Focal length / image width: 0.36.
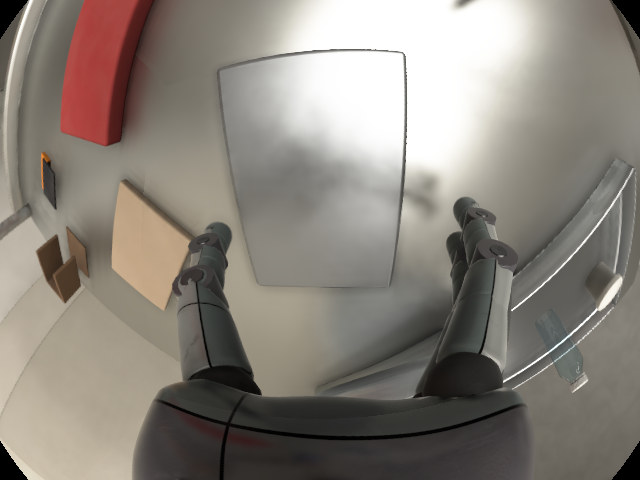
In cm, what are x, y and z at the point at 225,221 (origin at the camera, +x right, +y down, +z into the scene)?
(-7.7, -1.5, 17.5)

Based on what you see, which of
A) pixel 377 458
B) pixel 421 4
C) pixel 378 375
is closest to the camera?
pixel 377 458

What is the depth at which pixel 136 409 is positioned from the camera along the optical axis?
37.5 cm

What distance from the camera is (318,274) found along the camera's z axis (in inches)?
7.26

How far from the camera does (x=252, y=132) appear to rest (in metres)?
0.129

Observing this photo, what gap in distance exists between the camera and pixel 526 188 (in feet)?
0.436

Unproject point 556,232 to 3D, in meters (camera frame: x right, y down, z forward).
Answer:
(0.250, -0.008, 0.147)

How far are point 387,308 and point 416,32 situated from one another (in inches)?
9.11

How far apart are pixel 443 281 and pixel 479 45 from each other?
19.9 cm

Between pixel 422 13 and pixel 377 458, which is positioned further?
pixel 422 13

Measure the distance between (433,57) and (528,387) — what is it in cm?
485.1

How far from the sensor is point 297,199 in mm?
152

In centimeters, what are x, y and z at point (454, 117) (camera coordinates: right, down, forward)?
(8.9, -8.2, 11.8)

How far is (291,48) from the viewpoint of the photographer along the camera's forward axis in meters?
0.105

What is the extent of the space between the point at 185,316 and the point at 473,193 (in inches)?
7.48

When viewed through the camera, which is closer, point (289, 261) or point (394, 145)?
point (394, 145)

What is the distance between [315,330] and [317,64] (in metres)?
0.242

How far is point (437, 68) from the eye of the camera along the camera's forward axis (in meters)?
0.102

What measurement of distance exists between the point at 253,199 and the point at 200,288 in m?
0.091

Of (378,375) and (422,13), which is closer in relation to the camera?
(422,13)

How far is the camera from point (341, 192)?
147 mm

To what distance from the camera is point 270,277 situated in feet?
0.626

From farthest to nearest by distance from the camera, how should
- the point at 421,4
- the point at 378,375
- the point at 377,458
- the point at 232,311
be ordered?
the point at 232,311 > the point at 378,375 > the point at 421,4 > the point at 377,458
